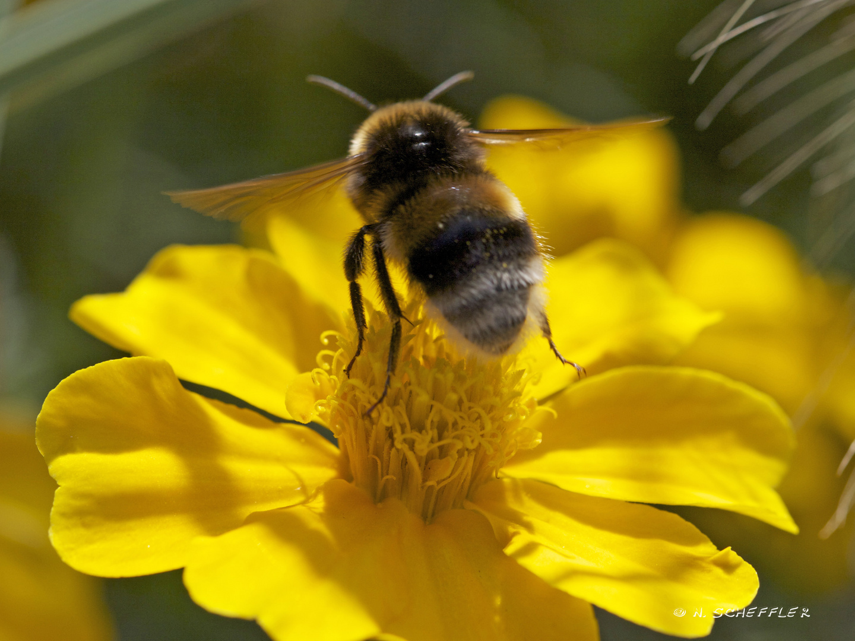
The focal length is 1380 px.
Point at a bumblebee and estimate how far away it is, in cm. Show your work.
Position in the image: (427, 219)
Opposite edges: (174, 192), (581, 369)
Span in the image = √((581 - 174)² + (369 - 192)²) = 444 px
Physical span ≈ 2.4 cm
Depth = focal length · physical span / span in the image = 1380 · 2.4 / 444 = 7.5 cm
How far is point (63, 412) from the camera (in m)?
0.068
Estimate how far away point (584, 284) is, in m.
0.089
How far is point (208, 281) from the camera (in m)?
0.082
